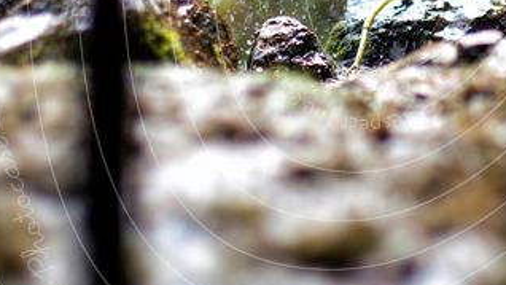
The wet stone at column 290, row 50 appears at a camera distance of 799 mm.
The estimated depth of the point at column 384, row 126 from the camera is 708 mm.
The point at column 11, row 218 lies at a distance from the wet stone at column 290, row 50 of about 225 mm.
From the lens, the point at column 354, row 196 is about 669 mm away.
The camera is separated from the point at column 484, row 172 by 671 mm.
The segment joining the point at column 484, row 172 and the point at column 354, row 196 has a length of 80 mm.
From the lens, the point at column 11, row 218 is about 660 mm away.
